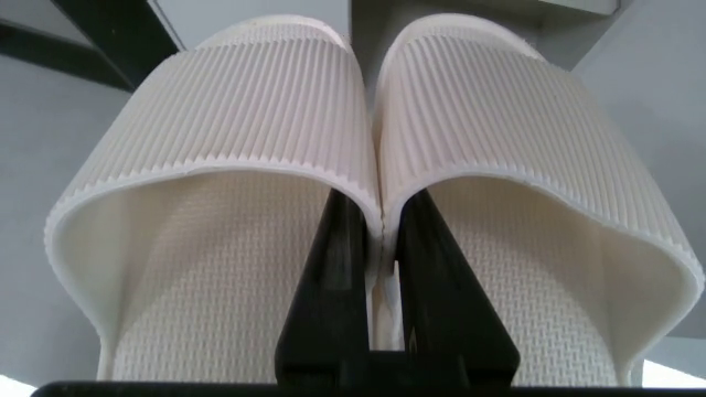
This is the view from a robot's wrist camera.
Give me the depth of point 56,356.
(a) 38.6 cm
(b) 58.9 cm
b
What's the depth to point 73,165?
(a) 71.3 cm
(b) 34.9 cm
a
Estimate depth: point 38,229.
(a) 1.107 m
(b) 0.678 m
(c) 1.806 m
b
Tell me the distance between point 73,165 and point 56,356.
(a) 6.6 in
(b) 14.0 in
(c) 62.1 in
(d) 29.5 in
b
